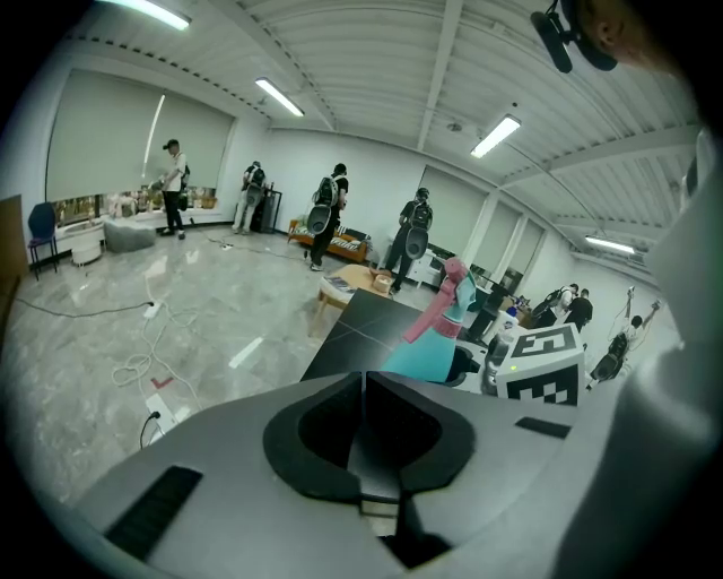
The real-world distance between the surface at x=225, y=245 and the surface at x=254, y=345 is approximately 2.22 m.
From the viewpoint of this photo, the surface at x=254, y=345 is 1.04 m away.
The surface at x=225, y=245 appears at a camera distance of 2.29 m.
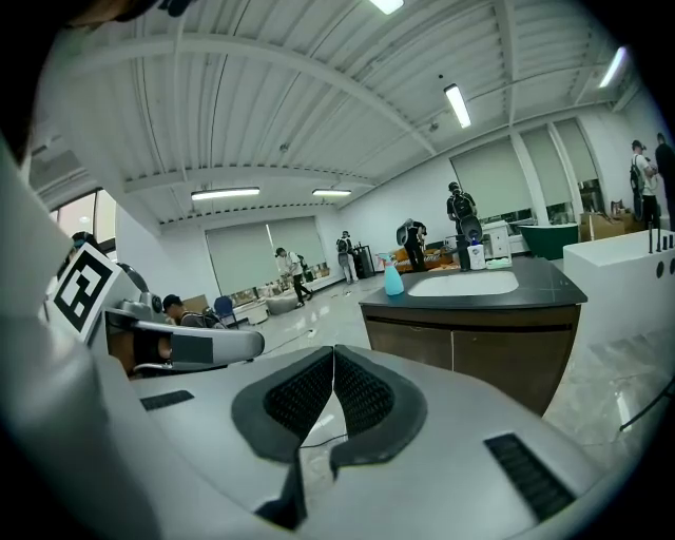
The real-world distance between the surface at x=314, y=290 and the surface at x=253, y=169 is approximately 3.64 m.
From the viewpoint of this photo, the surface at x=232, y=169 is 2.10 m away.
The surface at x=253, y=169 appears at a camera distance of 2.31 m.
